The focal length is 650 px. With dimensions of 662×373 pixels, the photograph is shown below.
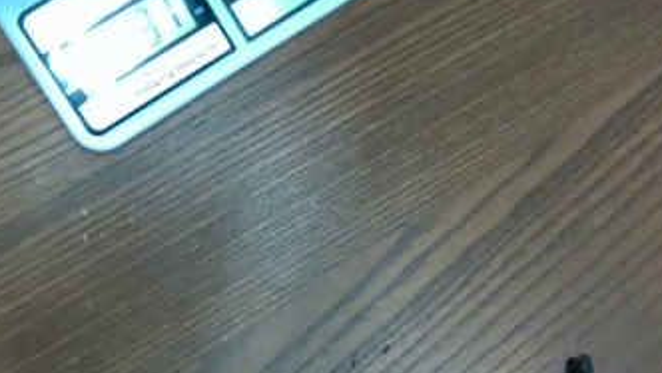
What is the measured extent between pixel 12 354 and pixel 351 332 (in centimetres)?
14.4

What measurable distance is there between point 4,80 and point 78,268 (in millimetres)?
84

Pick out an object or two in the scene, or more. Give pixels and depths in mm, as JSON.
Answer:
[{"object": "scale", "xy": [184, 4], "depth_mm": 253}]

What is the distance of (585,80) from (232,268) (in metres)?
0.185

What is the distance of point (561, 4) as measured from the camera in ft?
1.030

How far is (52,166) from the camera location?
257 mm

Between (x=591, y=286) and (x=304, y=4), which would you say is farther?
(x=591, y=286)

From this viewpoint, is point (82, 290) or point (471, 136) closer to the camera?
point (82, 290)

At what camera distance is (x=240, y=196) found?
0.277m

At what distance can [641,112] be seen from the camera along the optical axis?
0.324m

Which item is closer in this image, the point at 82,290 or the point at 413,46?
the point at 82,290

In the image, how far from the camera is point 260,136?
0.915 feet

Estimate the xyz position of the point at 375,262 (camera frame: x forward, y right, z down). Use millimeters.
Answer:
(292, 19, 33)

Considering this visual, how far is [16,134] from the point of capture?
0.254m

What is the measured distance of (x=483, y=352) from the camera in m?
0.304

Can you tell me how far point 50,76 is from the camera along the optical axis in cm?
24.0

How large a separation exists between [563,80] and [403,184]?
9.1 cm

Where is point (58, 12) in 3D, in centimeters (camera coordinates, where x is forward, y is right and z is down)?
(24.0, -10.6, -6.8)
